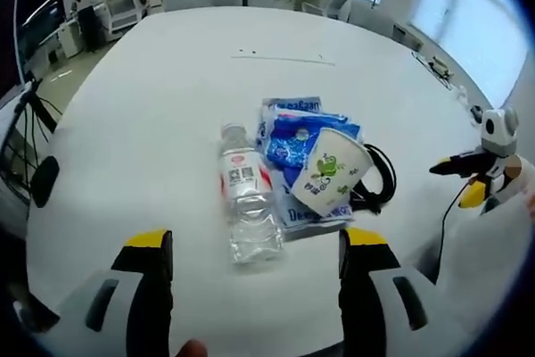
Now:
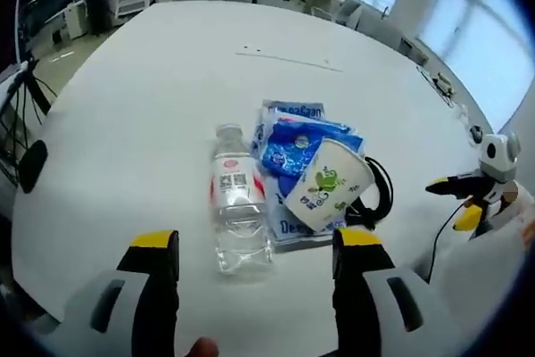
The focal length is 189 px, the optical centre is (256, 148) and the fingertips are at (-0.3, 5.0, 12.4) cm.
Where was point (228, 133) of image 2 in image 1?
[232, 133]
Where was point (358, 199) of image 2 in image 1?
[360, 183]
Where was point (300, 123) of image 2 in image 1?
[299, 117]
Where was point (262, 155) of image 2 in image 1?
[266, 150]
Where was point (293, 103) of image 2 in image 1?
[291, 99]
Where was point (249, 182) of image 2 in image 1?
[255, 174]
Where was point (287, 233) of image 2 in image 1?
[295, 220]
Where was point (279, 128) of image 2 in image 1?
[279, 123]
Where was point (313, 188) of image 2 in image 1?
[315, 175]
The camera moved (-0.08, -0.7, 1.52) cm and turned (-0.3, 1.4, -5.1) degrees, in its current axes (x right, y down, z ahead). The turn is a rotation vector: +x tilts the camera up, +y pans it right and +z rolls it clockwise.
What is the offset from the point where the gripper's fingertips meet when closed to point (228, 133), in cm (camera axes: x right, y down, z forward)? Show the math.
In image 1: (232, 133)
Lens distortion: small
With the camera's turn undone = (232, 133) rotated by (0.3, -1.4, 5.1) degrees = (229, 130)
Disparity in y = 130 - 133 = -3 px, too small to triangulate
Estimated depth ~ 22.0 cm
Right of the camera = (x - centre x) * depth / focal length = (228 - 256) * 22.0 / 189 = -3.3 cm
Down from the camera = (y - centre y) * depth / focal length = (133 - 148) * 22.0 / 189 = -1.7 cm
From the fingertips = (right, down, depth) - fingertips = (-3.3, -1.7, 22.0) - (-0.3, 5.0, 12.4) = (-3.0, -6.7, 9.6) cm
Between the fingers? no
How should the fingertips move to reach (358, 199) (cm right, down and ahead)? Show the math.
In image 1: (360, 183)
Lens distortion: too large to triangulate
Estimated depth ~ 21.8 cm
Right of the camera ~ 13.7 cm
Down from the camera ~ 6.7 cm
From the fingertips = (right, down, depth) - fingertips = (13.7, 6.7, 21.8) - (-0.3, 5.0, 12.4) = (14.0, 1.7, 9.4) cm
Between the fingers? no
